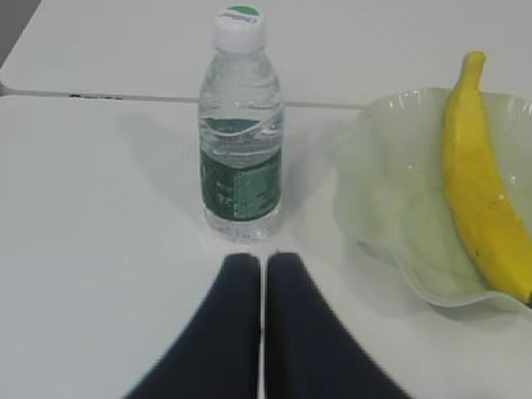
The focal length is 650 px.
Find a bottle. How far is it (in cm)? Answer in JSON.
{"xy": [242, 111], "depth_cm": 40.7}
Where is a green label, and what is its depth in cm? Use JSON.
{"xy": [237, 193], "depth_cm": 43.8}
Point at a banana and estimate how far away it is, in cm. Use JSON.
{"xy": [491, 229], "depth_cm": 44.2}
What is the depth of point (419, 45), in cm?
69.2
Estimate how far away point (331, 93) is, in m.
0.627
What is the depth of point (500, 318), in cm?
43.3
